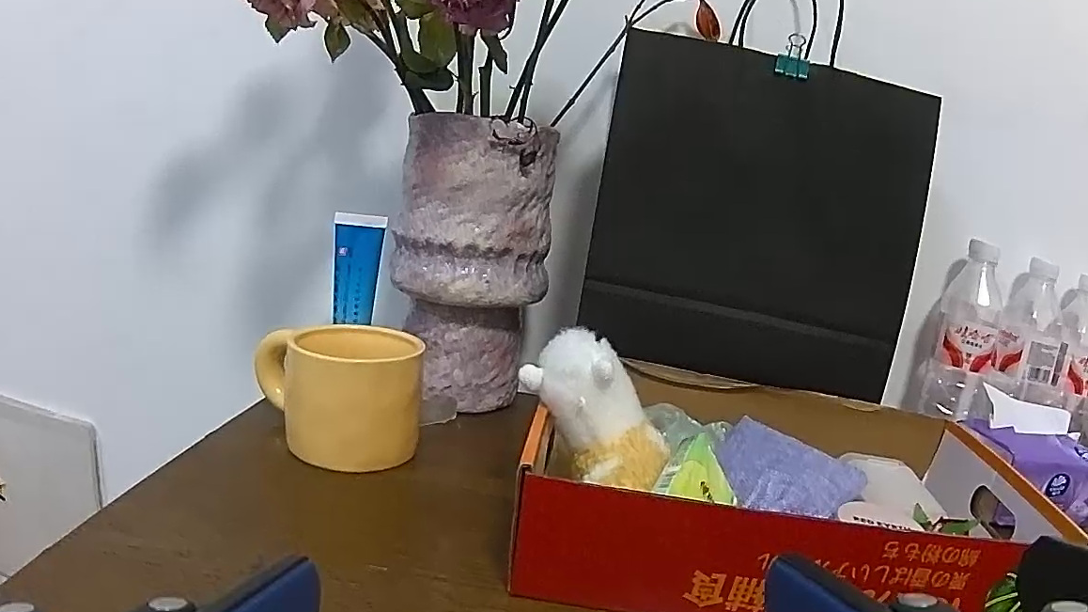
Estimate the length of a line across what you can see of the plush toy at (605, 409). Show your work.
Physical size ≈ 4.8 cm
Endpoints: (561, 435), (635, 393)
Size in the image = √((635 - 561)² + (435 - 393)²) = 85 px
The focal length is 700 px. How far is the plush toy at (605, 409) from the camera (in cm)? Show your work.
Distance = focal length × physical size / size in the image = 700 × 4.8 / 85 = 39.5 cm
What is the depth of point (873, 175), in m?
0.477
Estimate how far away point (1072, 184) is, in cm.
55.5
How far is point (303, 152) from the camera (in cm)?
65.3
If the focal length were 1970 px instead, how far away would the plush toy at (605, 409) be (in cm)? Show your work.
Distance = focal length × physical size / size in the image = 1970 × 4.8 / 85 = 111.2 cm
